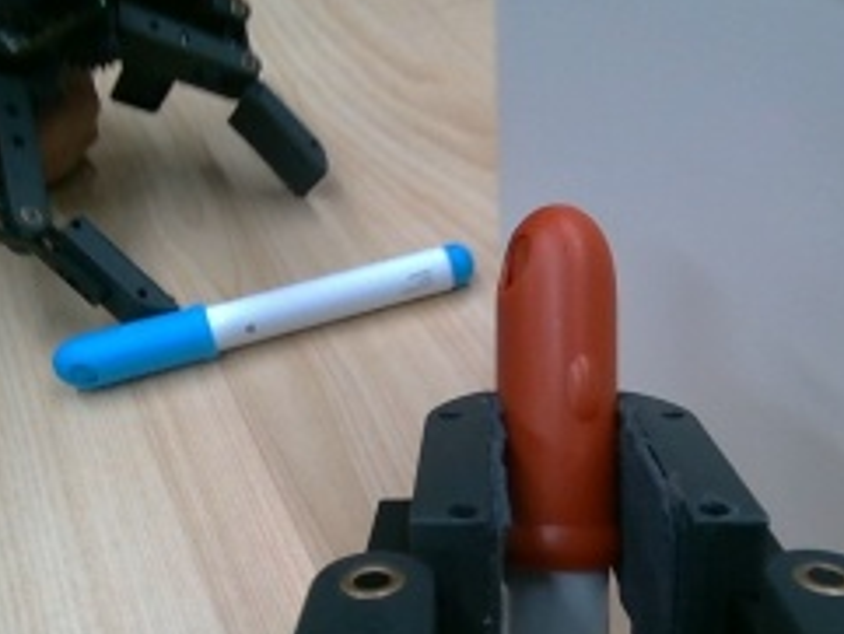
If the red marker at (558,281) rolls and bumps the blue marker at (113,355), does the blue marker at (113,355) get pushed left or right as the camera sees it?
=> left
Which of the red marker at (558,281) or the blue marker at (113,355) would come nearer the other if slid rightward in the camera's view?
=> the blue marker
